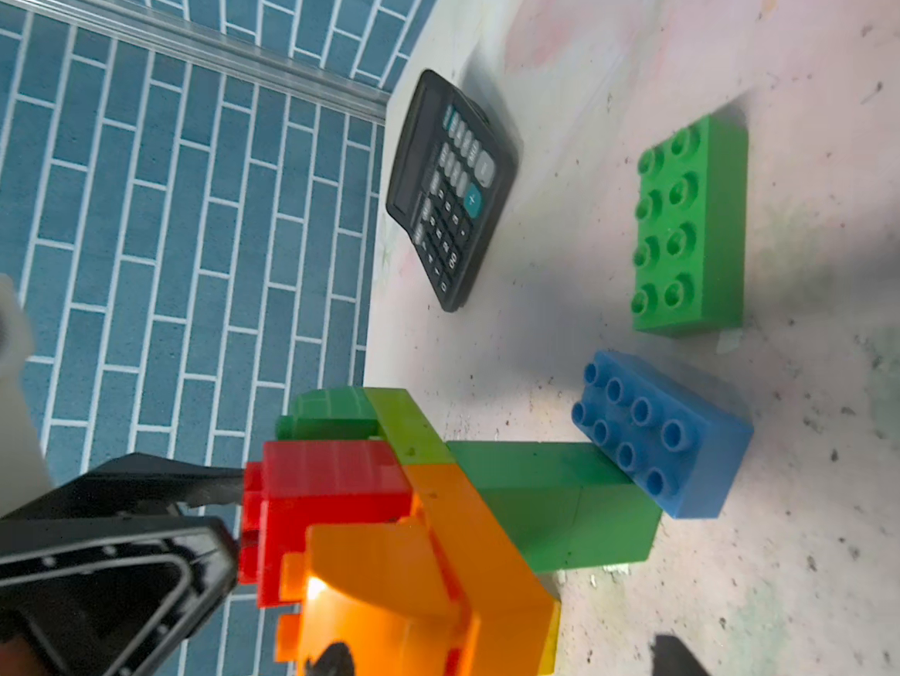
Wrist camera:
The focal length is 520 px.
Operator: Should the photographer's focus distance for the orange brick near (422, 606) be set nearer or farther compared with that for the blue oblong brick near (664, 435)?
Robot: nearer
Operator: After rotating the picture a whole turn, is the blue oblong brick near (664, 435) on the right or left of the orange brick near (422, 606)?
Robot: right
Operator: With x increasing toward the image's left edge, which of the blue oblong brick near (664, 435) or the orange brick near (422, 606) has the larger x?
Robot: the orange brick
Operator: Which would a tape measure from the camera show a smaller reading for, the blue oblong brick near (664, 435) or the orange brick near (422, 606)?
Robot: the orange brick
